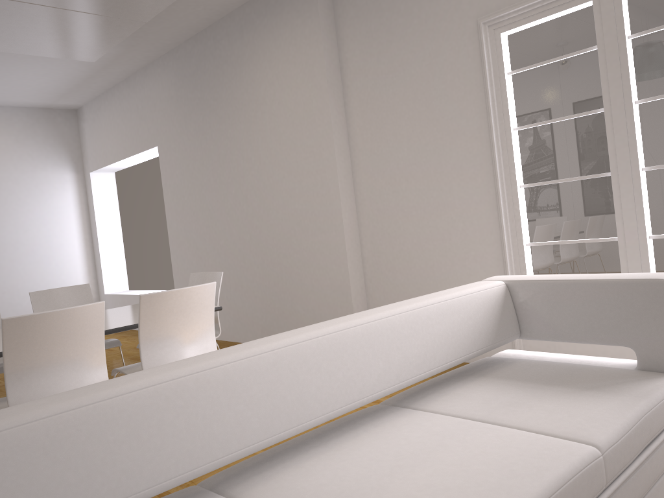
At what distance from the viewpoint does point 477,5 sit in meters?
4.11

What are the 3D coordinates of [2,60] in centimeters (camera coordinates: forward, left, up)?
(661, 378, 203)

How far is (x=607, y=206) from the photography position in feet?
12.0

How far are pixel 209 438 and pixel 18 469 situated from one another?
43cm

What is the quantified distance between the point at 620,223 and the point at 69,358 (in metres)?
3.24

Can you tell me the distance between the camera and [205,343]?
3388 millimetres

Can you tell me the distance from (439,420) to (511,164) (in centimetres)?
265

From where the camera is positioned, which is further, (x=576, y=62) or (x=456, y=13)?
(x=456, y=13)

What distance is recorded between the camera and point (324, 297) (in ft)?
17.5

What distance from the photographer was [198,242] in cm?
686

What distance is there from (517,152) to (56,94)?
6.89 m

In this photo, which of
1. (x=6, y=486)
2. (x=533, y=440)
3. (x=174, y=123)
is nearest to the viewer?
(x=6, y=486)

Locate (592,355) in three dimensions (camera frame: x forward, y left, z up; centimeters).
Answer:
(375, -170, -77)

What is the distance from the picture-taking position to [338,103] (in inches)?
201

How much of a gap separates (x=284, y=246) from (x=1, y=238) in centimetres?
511

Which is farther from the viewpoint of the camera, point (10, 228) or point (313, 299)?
point (10, 228)

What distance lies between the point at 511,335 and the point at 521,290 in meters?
0.20

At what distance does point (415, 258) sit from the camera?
474 centimetres

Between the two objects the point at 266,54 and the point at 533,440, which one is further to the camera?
the point at 266,54

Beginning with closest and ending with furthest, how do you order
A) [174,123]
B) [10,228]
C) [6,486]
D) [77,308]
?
[6,486], [77,308], [174,123], [10,228]

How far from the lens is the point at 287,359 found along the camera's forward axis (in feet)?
5.38

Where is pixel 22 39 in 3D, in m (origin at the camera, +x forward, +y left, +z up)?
(5.59, 3.01, 1.92)

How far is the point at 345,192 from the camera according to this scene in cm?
510
